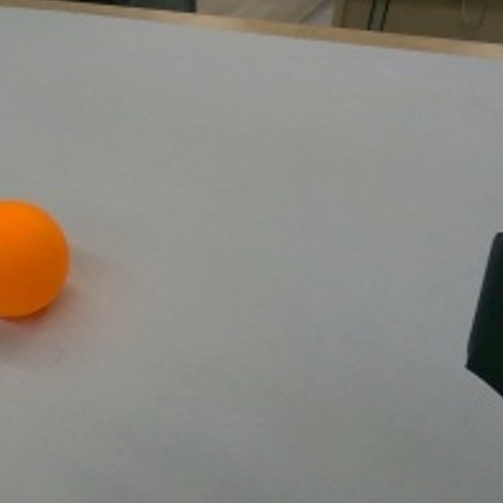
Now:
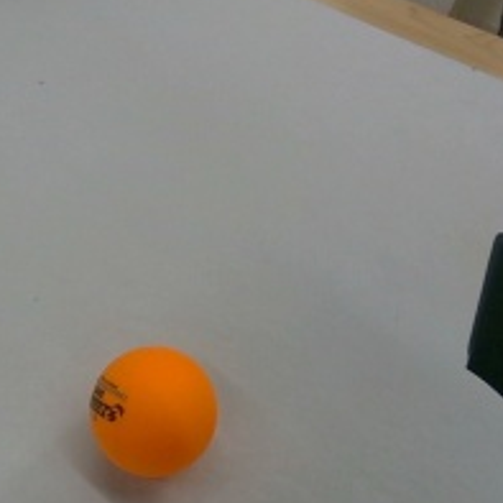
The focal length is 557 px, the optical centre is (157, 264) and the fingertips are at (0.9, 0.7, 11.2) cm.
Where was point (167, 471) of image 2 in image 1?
[28, 306]
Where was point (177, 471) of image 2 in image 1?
[41, 312]
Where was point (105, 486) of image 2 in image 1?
out of view
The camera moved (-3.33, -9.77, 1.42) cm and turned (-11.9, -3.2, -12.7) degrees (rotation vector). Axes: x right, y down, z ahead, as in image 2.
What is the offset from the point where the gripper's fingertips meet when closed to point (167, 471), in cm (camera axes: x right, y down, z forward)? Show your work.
In image 1: (28, 306)
Lens distortion: small
Corrected for the turn = (28, 306) rotated by (11.9, 3.2, 12.7) degrees = (66, 165)
Parallax in y = 165 - 471 = -306 px
Pixels from centre = 165 - 264 = -99 px
Depth = (focal length × move down - pixels from centre × move ahead) / parallax = (557 × (-9.77) - (-99) × 1.42) / (-306) = (-5441.89 - (-140.58)) / (-306) = -5301.31 / (-306) = 17.3 cm
Right of the camera = (x - centre x) × depth / focal length = (167 - 157) × 17.3 / 557 = 0.3 cm
Down from the camera = (y - centre y) × depth / focal length = (471 - 264) × 17.3 / 557 = 6.4 cm
Offset = (right, down, depth) - fingertips = (0.3, 6.4, 17.3) - (0.9, 0.7, 11.2) = (-0.6, 5.7, 6.1) cm
Between the fingers? no
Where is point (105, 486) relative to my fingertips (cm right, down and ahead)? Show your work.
In image 1: out of view, so can't triangulate
Depth by eye ≈ 18.0 cm
Right of the camera = (x - centre x) × depth / focal length = (105 - 157) × 18.0 / 557 = -1.7 cm
Down from the camera = (y - centre y) × depth / focal length = (486 - 264) × 18.0 / 557 = 7.2 cm
Offset = (right, down, depth) - fingertips = (-1.7, 7.2, 18.0) - (0.9, 0.7, 11.2) = (-2.6, 6.5, 6.8) cm
Between the fingers? no
